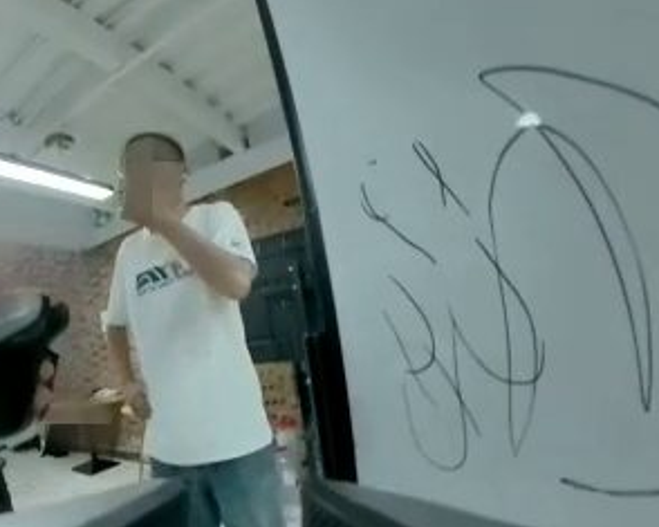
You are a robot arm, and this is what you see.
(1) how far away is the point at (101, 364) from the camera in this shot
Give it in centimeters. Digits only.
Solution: 305.6
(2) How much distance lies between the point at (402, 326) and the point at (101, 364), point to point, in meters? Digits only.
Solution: 3.924
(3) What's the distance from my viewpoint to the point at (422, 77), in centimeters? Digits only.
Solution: 22.0
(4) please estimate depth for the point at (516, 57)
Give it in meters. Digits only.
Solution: 0.170
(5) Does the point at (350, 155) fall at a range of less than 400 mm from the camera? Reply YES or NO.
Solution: YES
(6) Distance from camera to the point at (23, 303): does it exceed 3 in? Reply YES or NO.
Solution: YES
